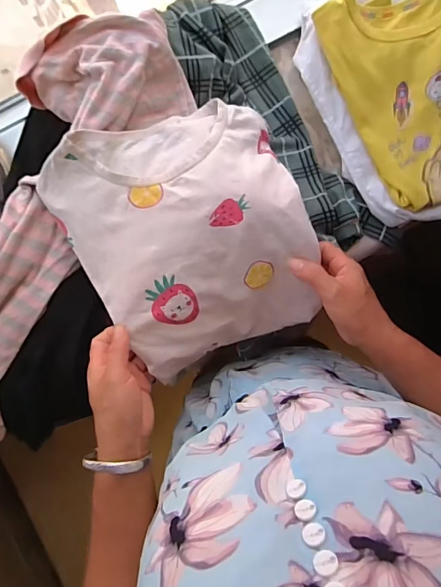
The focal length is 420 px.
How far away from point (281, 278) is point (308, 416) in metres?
0.19

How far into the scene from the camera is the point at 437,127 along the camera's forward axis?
51.6 centimetres

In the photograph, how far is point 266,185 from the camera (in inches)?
17.76

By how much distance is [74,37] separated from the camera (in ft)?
1.50

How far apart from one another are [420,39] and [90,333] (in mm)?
544

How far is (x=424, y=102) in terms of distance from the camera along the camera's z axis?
51.8 cm

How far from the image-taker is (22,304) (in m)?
0.52

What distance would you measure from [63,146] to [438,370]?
45.2 centimetres

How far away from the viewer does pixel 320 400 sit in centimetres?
35.6

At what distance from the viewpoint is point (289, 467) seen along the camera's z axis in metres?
0.29

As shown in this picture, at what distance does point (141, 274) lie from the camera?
445 mm

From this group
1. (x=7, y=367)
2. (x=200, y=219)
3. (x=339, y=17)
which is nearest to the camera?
(x=200, y=219)

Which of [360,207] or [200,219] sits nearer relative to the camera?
[200,219]

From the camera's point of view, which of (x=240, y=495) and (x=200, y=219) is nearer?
(x=240, y=495)

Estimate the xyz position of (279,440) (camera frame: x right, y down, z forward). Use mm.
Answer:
(44, 111, 321)

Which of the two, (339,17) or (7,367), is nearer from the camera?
(339,17)

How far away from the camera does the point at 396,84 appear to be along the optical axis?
522mm

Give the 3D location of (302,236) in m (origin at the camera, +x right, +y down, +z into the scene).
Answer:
(0.088, -0.062, 0.450)

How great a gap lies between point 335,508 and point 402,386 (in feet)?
0.76

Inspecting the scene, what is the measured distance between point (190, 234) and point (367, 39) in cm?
33.7

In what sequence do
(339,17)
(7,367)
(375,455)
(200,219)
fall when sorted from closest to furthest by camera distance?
(375,455) < (200,219) < (339,17) < (7,367)

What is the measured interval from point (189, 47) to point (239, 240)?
0.839ft

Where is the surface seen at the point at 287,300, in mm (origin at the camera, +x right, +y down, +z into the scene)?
(80, 8, 504)
